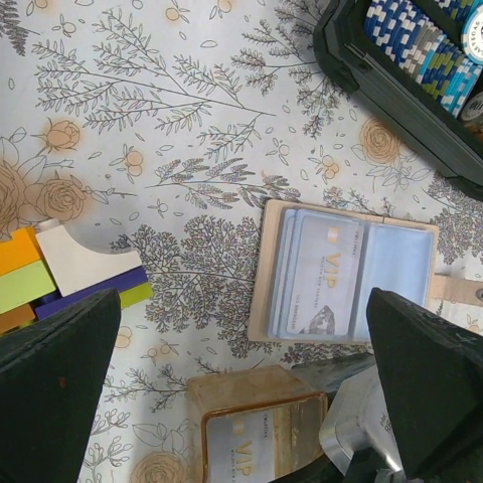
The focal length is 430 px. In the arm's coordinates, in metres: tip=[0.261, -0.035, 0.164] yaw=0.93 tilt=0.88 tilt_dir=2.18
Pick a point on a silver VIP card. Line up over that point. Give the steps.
Silver VIP card: at (326, 259)
Spot straight below the gripper: (169, 262)
Gap right in the image ≈ 0.118 m
Gap up in the image ≈ -0.001 m
Image right, in the arm's axes = (cos(yaw), sin(yaw)) = (cos(0.93), sin(0.93)) = (0.598, 0.802)
Image up, in the arm's axes = (-sin(yaw), cos(yaw)) = (-0.802, 0.598)
Move = gap right × image right + gap up × image up = 0.118 × (0.598, 0.802) + (-0.001) × (-0.802, 0.598) = (0.071, 0.094) m
New position = tip + move = (0.261, -0.035) + (0.071, 0.094) = (0.332, 0.059) m
Distance to move = √(0.071² + 0.094²) = 0.118 m
Lined up before moving (within 0.02 m)? 0.118 ≥ 0.02, so no
